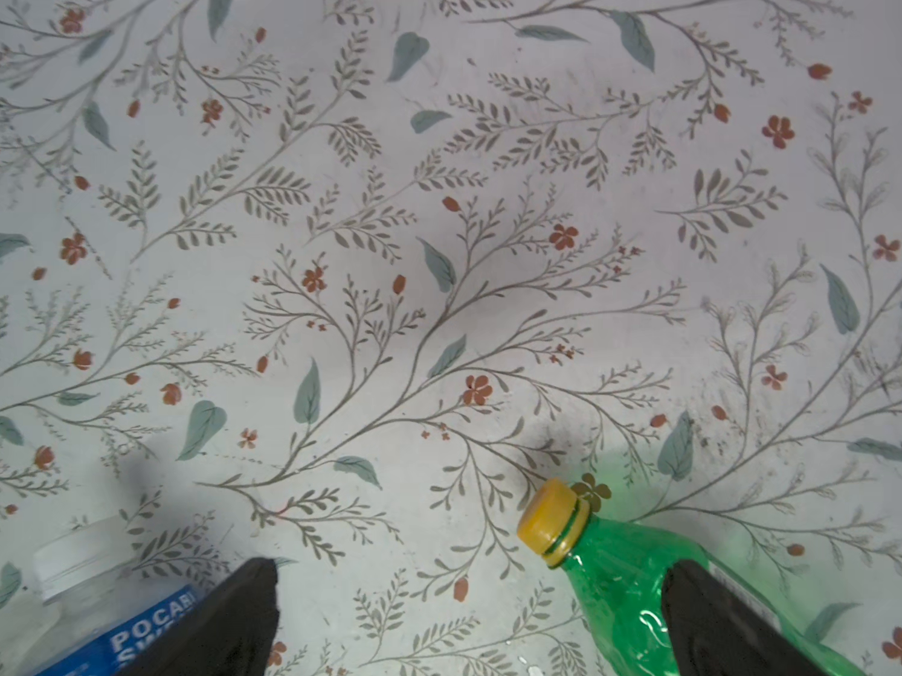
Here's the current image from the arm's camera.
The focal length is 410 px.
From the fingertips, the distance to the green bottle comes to 9 cm.
